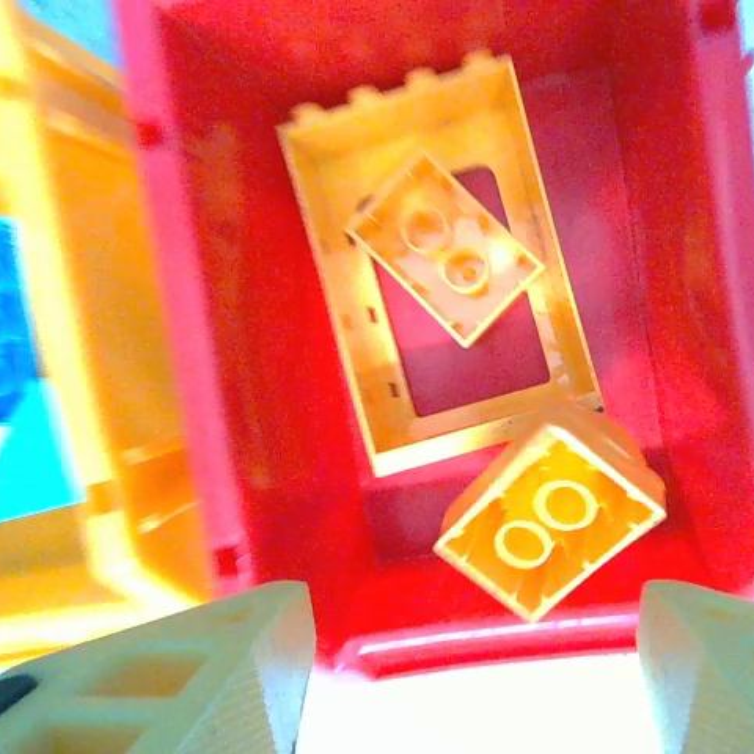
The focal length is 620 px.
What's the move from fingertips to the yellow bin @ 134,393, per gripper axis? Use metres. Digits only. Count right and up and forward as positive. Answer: [-0.078, 0.008, 0.057]
